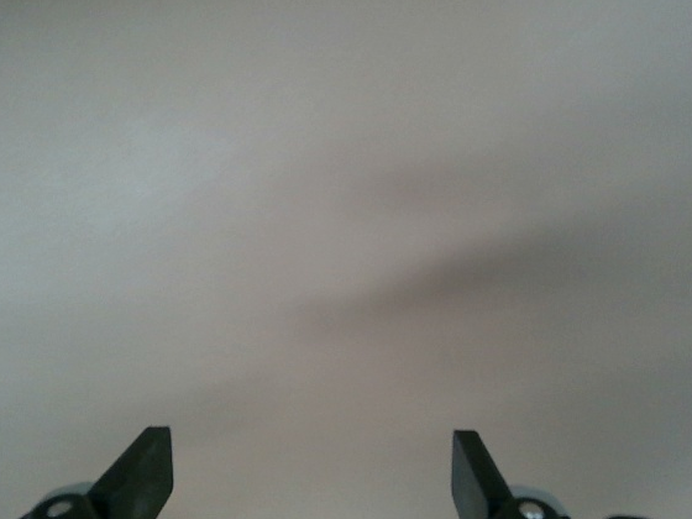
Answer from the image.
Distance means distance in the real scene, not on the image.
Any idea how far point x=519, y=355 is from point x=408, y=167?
Around 160 mm.

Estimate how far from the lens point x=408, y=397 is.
Around 358 mm.

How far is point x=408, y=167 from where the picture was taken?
Around 326 mm.

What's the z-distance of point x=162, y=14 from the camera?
Around 312 mm.

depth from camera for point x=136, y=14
Around 312 mm.

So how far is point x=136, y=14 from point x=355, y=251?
Around 212 mm.

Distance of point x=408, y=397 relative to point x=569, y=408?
Around 122 mm.

